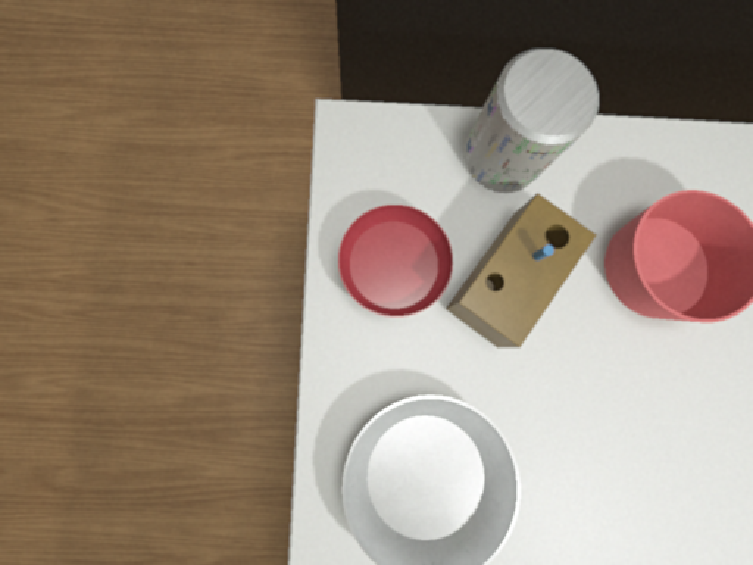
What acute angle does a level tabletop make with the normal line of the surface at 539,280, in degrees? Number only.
90

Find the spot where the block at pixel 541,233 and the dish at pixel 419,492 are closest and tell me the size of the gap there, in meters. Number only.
0.057

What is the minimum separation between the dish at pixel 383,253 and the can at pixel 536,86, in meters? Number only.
0.061

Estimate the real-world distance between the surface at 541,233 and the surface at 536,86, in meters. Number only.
0.109

